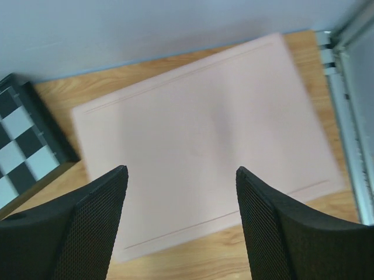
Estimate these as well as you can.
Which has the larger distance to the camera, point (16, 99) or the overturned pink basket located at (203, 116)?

Between point (16, 99) and the overturned pink basket located at (203, 116), the one lying at greater depth is point (16, 99).

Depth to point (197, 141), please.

The camera sees point (197, 141) at a depth of 11.1 inches.

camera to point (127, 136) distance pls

The image puts point (127, 136) at a depth of 11.5 inches.

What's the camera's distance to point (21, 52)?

From the lens, point (21, 52) is about 12.7 inches away.

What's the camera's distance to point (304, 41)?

The distance from the camera to point (304, 41) is 14.4 inches.

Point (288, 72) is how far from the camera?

The estimated depth of point (288, 72) from the camera is 11.0 inches.

